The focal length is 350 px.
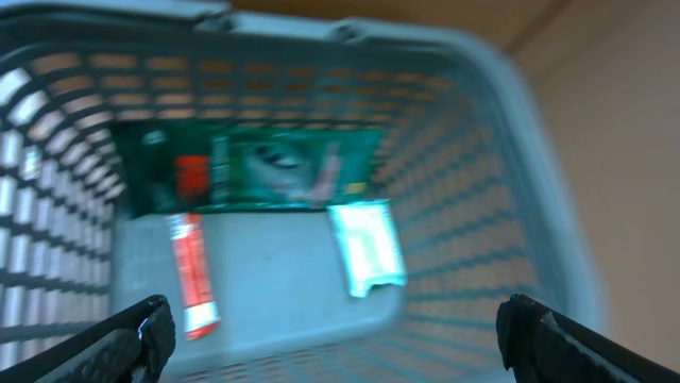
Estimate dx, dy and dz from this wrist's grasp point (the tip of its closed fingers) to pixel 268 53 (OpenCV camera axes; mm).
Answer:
(-60, -150, 193)

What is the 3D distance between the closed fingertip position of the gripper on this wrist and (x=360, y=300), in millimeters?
383

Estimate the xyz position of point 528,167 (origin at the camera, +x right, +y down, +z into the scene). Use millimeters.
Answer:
(165, -22, 302)

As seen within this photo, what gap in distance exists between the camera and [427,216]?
16.78 inches

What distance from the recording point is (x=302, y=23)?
0.285m

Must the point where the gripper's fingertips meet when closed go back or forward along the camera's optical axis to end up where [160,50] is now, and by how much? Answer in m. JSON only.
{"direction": "forward", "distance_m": 0.171}

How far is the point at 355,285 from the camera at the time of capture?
1.456ft

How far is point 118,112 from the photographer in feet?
1.025

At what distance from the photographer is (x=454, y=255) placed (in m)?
0.386

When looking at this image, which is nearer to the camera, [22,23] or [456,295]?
[22,23]

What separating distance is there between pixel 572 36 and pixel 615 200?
27.2 centimetres

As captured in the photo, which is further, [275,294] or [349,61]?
[275,294]

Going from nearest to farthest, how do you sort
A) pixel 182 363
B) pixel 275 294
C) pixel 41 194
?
1. pixel 41 194
2. pixel 182 363
3. pixel 275 294

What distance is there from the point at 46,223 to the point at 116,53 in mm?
146

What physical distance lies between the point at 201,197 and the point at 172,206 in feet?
0.123

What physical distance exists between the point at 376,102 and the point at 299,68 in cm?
10.0

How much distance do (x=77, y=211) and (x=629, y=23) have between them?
0.748 m

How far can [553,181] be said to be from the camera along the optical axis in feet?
0.962

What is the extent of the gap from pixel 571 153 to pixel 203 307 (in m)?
0.635

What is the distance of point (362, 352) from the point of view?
0.401m

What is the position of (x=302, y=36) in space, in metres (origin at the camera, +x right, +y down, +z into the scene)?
(-0.031, -0.127, 0.280)

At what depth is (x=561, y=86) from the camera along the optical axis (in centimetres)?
61.1

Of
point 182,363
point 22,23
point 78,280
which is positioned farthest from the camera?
point 182,363

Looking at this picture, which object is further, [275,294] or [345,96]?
[275,294]

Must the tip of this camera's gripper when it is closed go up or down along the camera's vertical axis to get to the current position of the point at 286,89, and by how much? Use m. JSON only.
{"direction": "up", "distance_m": 0.132}

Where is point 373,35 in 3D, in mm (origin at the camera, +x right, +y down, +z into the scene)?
(28, -135, 298)

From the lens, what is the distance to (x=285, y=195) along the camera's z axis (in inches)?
17.52
